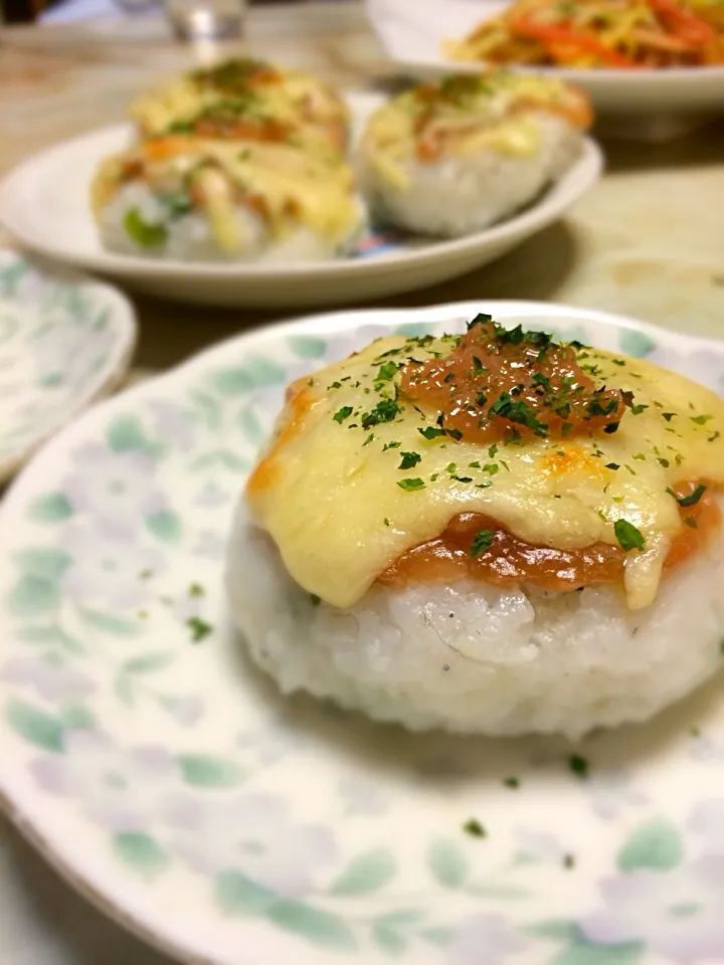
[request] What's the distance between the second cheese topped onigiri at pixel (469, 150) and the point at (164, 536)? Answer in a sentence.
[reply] In the real scene, the second cheese topped onigiri at pixel (469, 150) and the point at (164, 536) are separated by 0.178 meters, point to point.
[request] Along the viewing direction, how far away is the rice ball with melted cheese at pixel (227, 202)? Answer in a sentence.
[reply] Relative to the camera, the rice ball with melted cheese at pixel (227, 202) sits at a depth of 0.398 meters.
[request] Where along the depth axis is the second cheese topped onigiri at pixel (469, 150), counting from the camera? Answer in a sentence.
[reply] By my estimate, the second cheese topped onigiri at pixel (469, 150) is 0.426 meters from the camera.
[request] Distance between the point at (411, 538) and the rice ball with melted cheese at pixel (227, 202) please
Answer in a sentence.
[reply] A straight line from the point at (411, 538) to the rice ball with melted cheese at pixel (227, 202) would be 0.169 meters long.
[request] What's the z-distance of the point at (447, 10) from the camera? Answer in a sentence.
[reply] The photo places the point at (447, 10) at a depth of 0.617 meters.
